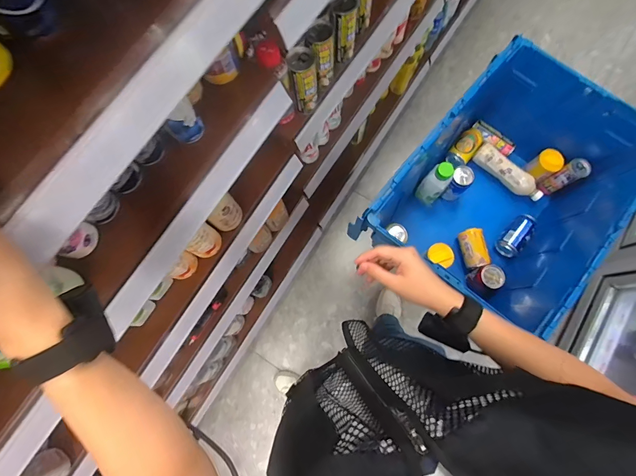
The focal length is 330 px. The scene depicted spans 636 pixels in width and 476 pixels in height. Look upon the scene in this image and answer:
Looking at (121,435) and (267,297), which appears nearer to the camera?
(121,435)

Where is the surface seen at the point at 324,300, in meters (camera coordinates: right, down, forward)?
(0.028, 0.253, 1.350)

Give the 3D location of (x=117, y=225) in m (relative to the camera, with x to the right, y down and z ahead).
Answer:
(-0.288, -0.018, 0.483)

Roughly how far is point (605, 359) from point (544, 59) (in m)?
0.891

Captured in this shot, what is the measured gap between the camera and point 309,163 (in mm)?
997

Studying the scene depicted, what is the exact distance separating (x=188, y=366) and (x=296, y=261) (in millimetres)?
516

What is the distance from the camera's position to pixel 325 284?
4.469 feet

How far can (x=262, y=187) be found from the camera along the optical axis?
0.746 meters

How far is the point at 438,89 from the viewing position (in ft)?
4.877

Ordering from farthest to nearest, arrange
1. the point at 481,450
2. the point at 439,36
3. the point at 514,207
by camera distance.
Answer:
the point at 439,36
the point at 514,207
the point at 481,450

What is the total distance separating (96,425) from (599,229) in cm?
110.4

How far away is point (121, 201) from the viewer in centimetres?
48.1

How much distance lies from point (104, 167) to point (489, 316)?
45.9 cm

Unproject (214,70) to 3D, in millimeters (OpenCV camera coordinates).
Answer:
(-156, -254, 504)

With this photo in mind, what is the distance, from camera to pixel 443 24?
4.444 feet

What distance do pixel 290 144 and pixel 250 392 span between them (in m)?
0.980

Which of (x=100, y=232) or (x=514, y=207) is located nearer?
(x=100, y=232)

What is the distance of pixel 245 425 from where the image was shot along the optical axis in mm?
1258

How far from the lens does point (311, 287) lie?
136.2cm

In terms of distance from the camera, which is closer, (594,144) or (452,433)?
(452,433)

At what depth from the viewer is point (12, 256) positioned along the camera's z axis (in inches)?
9.86

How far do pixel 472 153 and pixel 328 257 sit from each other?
0.670 meters

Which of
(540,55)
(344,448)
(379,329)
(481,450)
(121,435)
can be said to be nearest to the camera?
(481,450)
